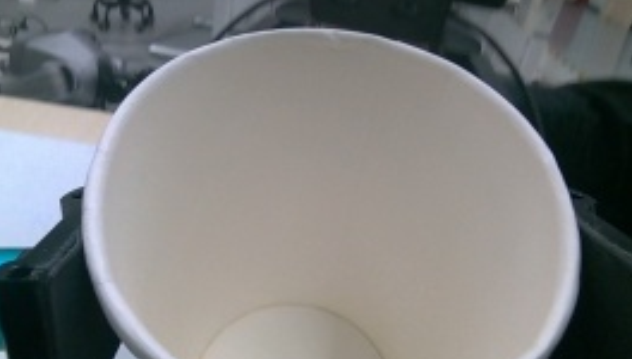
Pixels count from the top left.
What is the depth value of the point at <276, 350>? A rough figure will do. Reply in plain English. 6in.
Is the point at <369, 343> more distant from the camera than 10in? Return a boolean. false
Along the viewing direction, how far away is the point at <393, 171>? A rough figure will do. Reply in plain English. I'd estimate 5in.
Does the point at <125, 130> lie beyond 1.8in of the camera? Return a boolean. true
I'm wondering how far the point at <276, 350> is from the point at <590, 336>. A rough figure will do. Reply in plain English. ~4in
